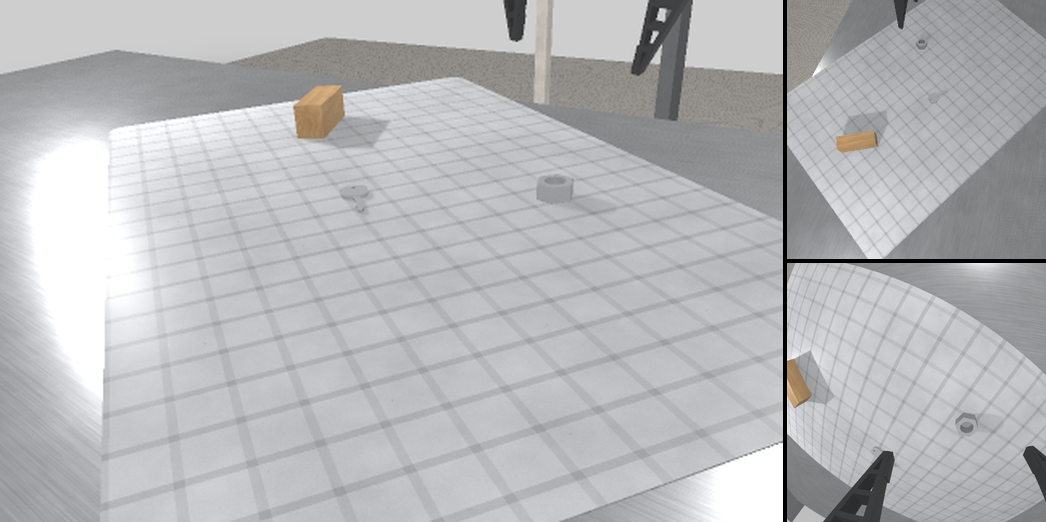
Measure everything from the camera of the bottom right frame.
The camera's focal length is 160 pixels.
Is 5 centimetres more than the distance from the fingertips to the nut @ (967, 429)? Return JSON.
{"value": false}
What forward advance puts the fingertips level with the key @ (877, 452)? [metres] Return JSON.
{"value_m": 0.111}
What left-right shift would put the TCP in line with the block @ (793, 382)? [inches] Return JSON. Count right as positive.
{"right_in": -10.5}
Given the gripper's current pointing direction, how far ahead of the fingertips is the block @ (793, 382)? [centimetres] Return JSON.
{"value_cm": 12.5}
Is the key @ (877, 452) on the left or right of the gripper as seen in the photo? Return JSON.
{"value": "left"}
